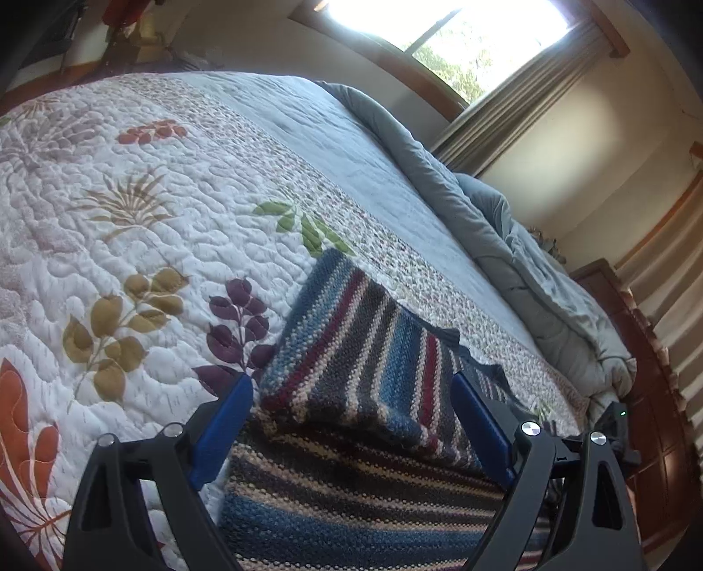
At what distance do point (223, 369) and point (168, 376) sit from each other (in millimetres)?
35

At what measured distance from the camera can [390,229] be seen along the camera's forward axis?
0.52 metres

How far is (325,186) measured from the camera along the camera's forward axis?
431 millimetres

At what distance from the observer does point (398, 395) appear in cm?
20.3

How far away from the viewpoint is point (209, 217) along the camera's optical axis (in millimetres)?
202

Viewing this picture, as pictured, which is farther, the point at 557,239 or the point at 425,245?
the point at 557,239

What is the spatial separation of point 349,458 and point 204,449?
114mm

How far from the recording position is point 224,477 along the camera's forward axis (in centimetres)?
10.3

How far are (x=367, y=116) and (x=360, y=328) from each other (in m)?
1.06

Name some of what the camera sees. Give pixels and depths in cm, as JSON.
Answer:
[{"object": "floral quilt", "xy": [131, 197], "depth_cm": 15.3}]

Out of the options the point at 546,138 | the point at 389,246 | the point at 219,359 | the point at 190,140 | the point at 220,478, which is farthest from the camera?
the point at 546,138

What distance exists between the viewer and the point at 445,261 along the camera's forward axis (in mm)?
617

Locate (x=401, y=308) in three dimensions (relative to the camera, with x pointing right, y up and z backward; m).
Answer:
(0.053, -0.010, -0.283)

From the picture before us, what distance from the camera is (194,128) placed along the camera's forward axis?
0.850 feet

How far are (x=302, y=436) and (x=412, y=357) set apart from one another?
0.14 m

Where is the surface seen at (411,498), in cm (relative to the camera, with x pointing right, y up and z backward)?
(4.5, -14.9, -15.8)

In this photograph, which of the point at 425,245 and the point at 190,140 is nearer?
the point at 190,140

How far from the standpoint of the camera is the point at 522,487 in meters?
0.05
